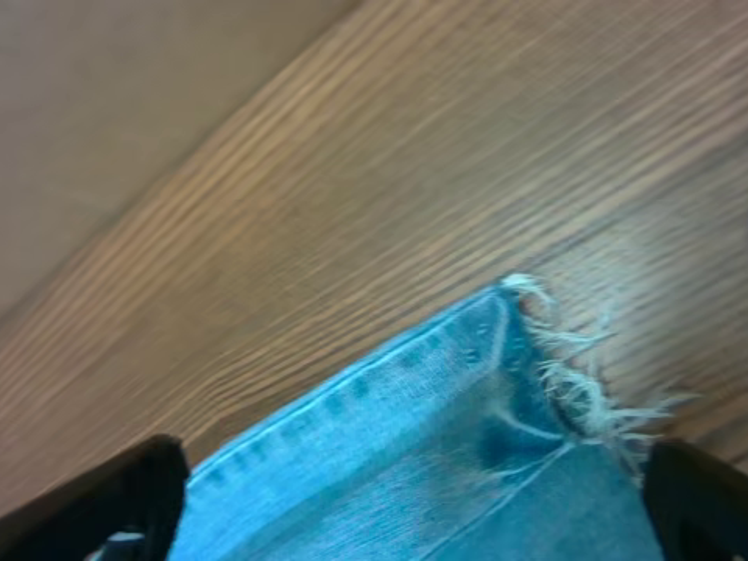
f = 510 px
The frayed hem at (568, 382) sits 123 mm from the gripper's fingertips.
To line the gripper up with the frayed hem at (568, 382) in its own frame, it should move 61 mm to the right and 50 mm down.
